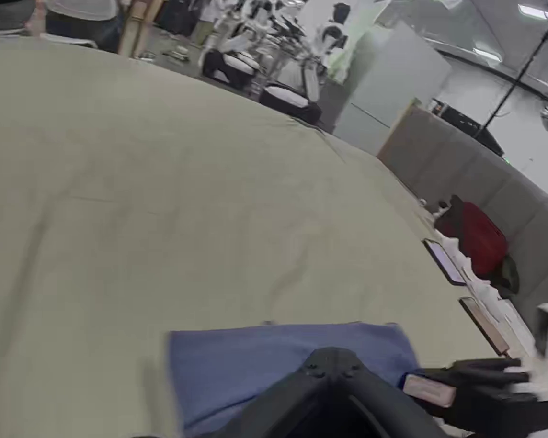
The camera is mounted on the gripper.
Estimate the distance from the camera to the surface at (x=391, y=257).
=> 49.9 cm.
How far from the camera would you say the surface at (x=106, y=316) is?
=> 19.1 cm.
How far is the surface at (x=393, y=54) from me, looking through this camera?
=> 258.3 cm.
